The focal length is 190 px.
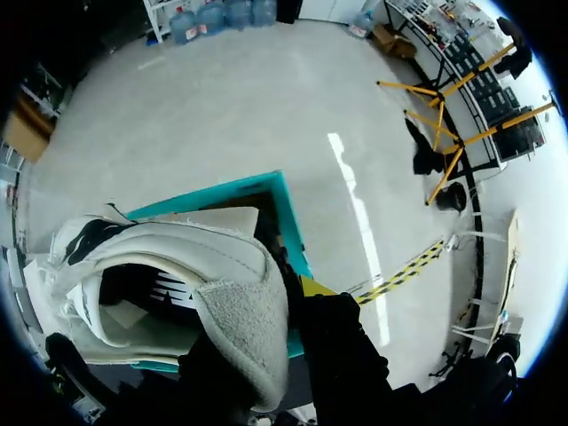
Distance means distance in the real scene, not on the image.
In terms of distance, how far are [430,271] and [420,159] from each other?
1.074 meters

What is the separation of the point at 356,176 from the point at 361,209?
248 mm

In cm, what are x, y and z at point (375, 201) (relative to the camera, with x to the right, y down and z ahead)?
(67.5, -5.6, 129.4)

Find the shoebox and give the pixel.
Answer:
(226, 200)

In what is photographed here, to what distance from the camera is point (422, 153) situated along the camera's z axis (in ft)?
4.594

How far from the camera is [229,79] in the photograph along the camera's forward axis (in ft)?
4.040

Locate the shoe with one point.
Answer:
(169, 284)

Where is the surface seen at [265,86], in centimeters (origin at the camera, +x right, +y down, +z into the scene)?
(-15.8, -98.1, 126.7)

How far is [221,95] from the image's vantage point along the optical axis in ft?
3.971

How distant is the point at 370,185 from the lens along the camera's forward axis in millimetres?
1300

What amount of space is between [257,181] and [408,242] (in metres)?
1.536

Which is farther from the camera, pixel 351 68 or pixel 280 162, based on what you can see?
pixel 351 68

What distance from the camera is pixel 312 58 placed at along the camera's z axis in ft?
4.487

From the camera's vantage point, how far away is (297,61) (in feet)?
4.388

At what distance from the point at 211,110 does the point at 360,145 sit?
116.9 centimetres

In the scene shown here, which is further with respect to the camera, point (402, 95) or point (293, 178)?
point (402, 95)

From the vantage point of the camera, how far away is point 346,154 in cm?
129.6

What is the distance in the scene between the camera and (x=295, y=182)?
4.019 feet

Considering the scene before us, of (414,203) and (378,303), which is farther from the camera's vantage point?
(414,203)
